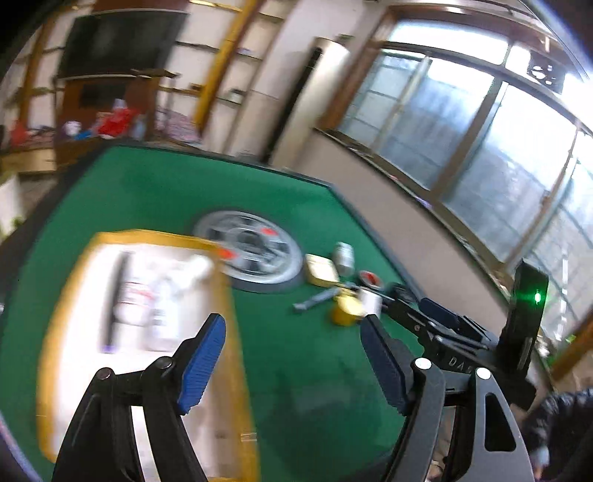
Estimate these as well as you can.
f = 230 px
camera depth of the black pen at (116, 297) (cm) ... 19.4
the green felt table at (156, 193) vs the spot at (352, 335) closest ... spot at (352, 335)
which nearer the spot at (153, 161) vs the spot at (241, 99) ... spot at (153, 161)
